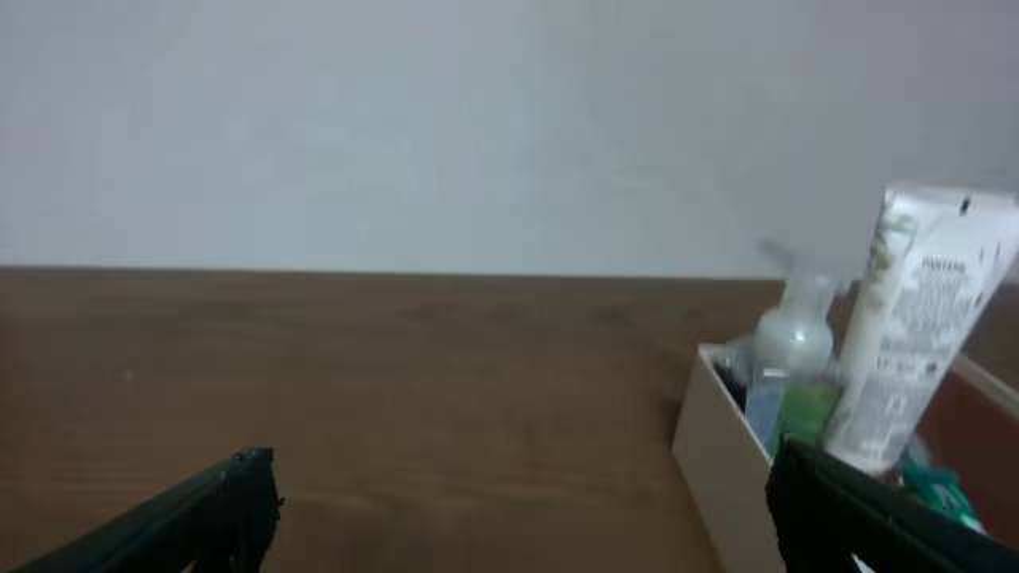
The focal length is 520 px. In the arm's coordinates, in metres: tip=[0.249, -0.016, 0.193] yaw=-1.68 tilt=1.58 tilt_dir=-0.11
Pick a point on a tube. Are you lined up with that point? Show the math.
Tube: pixel (914, 333)
Going straight down, the gripper lands: below the picture
Error right in the picture ≈ 0.241 m
Error up in the picture ≈ 0.188 m
Picture right, in the arm's axes = (cos(yaw), sin(yaw)) = (cos(-1.68), sin(-1.68)) = (-0.109, -0.994)
Picture up, in the arm's axes = (-sin(yaw), cos(yaw)) = (0.994, -0.109)
Move = error right · picture right + error up · picture up = 0.241 · (-0.109, -0.994) + 0.188 · (0.994, -0.109) = (0.161, -0.260) m
Goal = tip + move = (0.249, -0.016) + (0.161, -0.260) = (0.410, -0.276) m
Distance to move = √(0.161² + (-0.260)²) = 0.306 m
Lined up (within 0.02 m)? 0.306 ≥ 0.02, so no
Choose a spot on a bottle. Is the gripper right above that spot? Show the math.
Bottle: pixel (792, 344)
Going straight down, the gripper lands: below the picture
Error right in the picture ≈ 0.170 m
Error up in the picture ≈ 0.188 m
Picture right, in the arm's axes = (cos(yaw), sin(yaw)) = (cos(-1.68), sin(-1.68)) = (-0.109, -0.994)
Picture up, in the arm's axes = (-sin(yaw), cos(yaw)) = (0.994, -0.109)
Move = error right · picture right + error up · picture up = 0.170 · (-0.109, -0.994) + 0.188 · (0.994, -0.109) = (0.168, -0.189) m
Goal = tip + move = (0.249, -0.016) + (0.168, -0.189) = (0.417, -0.205) m
Distance to move = √(0.168² + (-0.189)²) = 0.253 m
Lined up (within 0.02 m)? 0.253 ≥ 0.02, so no
